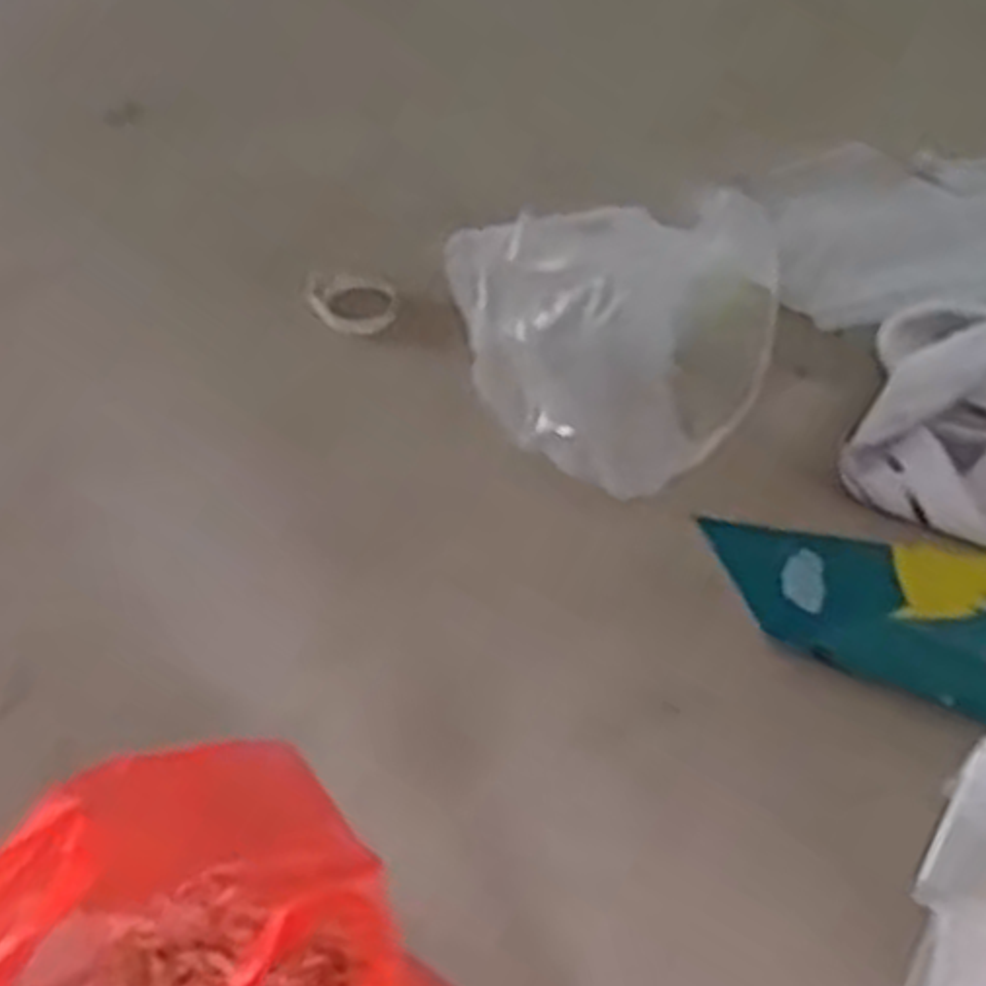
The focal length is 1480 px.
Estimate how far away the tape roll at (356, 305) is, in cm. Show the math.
Endpoints: (305, 299), (397, 311)
Physical span ~ 10.3 cm
Apparent span = sqrt((397 - 305)**2 + (311 - 299)**2) = 93 px
Distance from the camera = focal length * physical span / apparent span = 1480 * 10.3 / 93 = 163.9 cm
